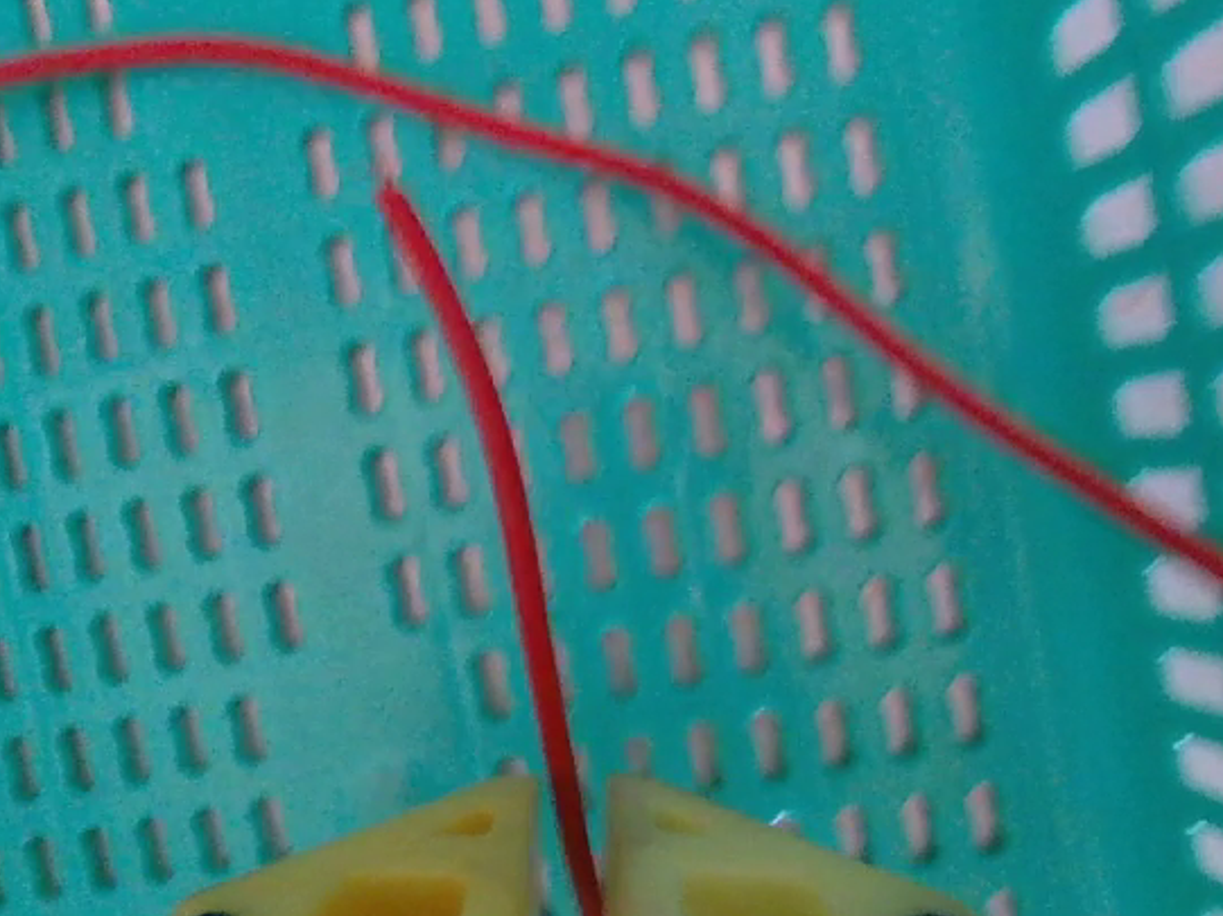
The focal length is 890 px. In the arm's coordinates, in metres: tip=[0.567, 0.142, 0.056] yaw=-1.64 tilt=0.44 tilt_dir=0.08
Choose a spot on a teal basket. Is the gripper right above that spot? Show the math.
Teal basket: at (181, 625)
Spot straight below the gripper: (587, 737)
Offset right in the image ~ -0.059 m
Offset up in the image ~ 0.015 m
Image right, in the arm's axes = (cos(yaw), sin(yaw)) = (cos(-1.64), sin(-1.64)) = (-0.069, -0.998)
Image up, in the arm's axes = (-sin(yaw), cos(yaw)) = (0.998, -0.069)
Move = offset right * image right + offset up * image up = -0.059 * (-0.069, -0.998) + 0.015 * (0.998, -0.069) = (0.019, 0.058) m
New position = tip + move = (0.567, 0.142) + (0.019, 0.058) = (0.586, 0.200) m
Length of the move = sqrt(0.019**2 + 0.058**2) = 0.061 m
Lined up (within 0.02 m)? 0.061 >= 0.02, so no
